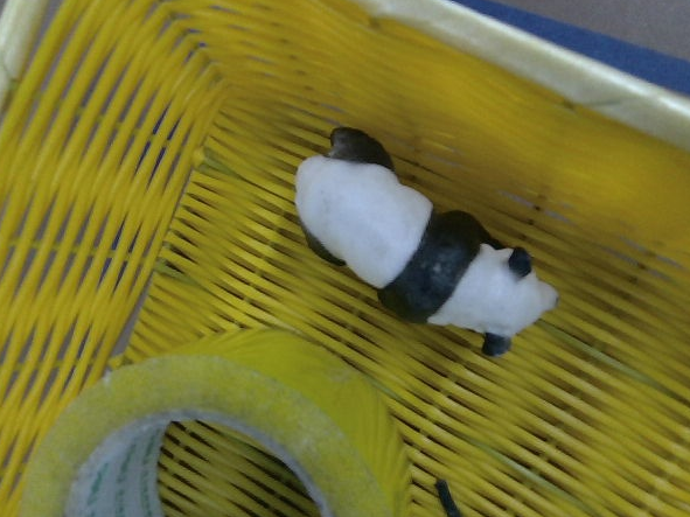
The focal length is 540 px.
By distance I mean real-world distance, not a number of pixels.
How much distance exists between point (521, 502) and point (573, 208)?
0.327 feet

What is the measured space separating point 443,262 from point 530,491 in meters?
0.093

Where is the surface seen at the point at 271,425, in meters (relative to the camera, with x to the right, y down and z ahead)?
(-0.020, 0.044, 0.143)

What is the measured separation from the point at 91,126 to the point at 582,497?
0.649 feet

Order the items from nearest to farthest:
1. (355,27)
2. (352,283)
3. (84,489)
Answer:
(355,27) < (84,489) < (352,283)

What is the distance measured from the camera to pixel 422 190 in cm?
18.4

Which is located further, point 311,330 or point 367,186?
point 311,330

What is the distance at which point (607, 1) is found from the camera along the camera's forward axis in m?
0.177

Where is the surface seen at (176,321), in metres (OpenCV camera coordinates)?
(-0.064, 0.024, 0.203)

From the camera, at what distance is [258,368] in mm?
150

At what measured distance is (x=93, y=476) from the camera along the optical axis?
0.521 feet

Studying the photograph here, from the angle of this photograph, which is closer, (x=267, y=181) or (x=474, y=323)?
(x=474, y=323)

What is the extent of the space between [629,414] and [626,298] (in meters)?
0.037

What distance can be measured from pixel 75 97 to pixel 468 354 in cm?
14.9

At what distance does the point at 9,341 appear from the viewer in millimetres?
178

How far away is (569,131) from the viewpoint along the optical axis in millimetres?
127

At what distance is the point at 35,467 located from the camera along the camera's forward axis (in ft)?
0.520

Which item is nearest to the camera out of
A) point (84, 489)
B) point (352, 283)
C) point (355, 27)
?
point (355, 27)

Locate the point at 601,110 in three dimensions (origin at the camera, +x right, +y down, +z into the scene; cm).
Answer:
(5.5, -3.2, 11.5)

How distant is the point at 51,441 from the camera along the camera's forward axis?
15.7 centimetres

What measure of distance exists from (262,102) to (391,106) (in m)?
0.054

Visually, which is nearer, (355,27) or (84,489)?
(355,27)

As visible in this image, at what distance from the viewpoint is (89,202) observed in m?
0.177
